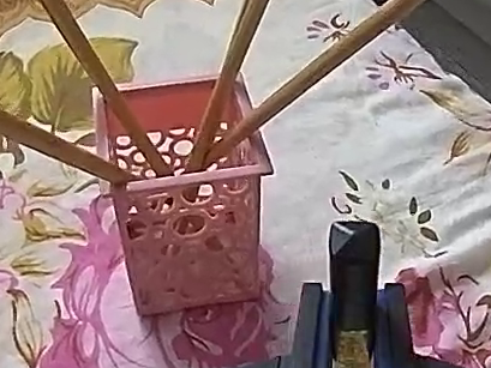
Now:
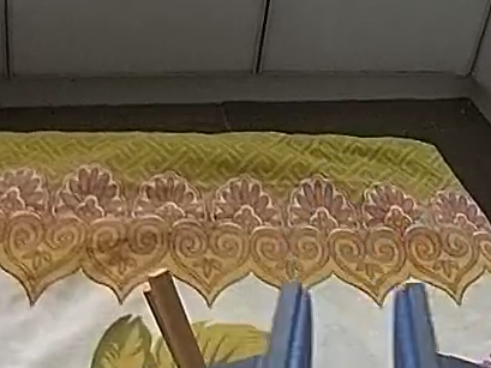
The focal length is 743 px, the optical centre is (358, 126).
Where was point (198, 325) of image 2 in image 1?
[59, 45]
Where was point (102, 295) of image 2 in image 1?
out of view
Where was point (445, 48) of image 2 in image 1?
out of view
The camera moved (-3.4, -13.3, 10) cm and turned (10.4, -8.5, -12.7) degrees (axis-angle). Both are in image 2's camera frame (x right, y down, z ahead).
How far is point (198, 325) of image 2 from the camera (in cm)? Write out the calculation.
Match in image 1: (59, 45)
Lens distortion: too large to triangulate
Estimated depth ≈ 46.9 cm
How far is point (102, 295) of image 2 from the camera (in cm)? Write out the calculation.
Match in image 1: out of view, so can't triangulate
Estimated depth ≈ 46.7 cm
